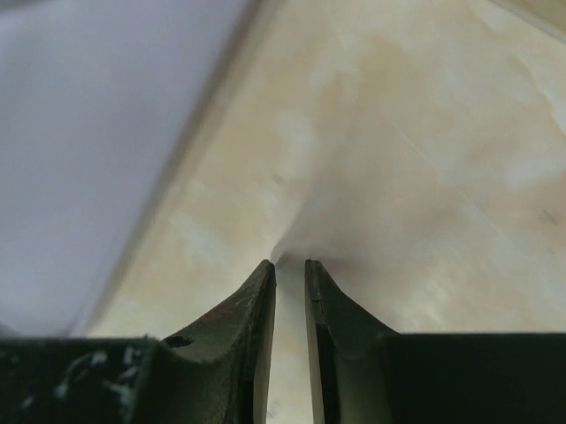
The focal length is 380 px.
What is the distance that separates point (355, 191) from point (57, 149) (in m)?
0.122

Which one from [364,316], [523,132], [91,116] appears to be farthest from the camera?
[91,116]

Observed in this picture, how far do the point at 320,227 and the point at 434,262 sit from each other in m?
0.045

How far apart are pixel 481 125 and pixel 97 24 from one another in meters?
0.149

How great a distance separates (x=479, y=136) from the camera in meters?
0.133

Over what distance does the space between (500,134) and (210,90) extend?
108 millimetres

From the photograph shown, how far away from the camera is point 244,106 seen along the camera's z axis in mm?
147

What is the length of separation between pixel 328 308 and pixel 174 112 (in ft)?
0.328

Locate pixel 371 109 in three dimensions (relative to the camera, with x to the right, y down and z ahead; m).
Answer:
(0.033, -0.038, 0.138)

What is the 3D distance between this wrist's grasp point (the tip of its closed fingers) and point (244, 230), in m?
0.024

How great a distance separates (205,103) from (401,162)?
0.256 ft

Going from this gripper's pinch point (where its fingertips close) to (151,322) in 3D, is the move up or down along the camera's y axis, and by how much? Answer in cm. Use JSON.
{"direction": "down", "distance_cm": 2.6}

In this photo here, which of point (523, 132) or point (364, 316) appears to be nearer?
point (364, 316)

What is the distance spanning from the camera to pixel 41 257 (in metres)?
0.170

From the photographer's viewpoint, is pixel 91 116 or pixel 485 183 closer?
pixel 485 183

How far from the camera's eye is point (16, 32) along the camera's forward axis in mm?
157

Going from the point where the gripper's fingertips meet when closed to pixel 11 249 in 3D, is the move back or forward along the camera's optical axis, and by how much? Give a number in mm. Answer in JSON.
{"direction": "forward", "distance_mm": 24}

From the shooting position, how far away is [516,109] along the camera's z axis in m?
0.130

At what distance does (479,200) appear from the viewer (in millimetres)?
135

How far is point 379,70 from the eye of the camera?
136mm

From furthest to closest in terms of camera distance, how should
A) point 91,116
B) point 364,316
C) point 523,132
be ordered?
point 91,116 → point 523,132 → point 364,316

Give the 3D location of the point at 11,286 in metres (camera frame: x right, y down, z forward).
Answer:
(-0.121, 0.033, 0.175)

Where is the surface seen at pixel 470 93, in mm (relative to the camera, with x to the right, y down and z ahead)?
(66, -42, 132)

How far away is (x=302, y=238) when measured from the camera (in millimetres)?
149

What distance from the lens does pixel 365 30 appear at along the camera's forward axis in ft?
0.443

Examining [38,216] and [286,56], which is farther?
[38,216]

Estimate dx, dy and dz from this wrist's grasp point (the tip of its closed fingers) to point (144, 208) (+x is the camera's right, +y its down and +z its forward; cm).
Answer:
(-6.0, -2.3, 1.1)
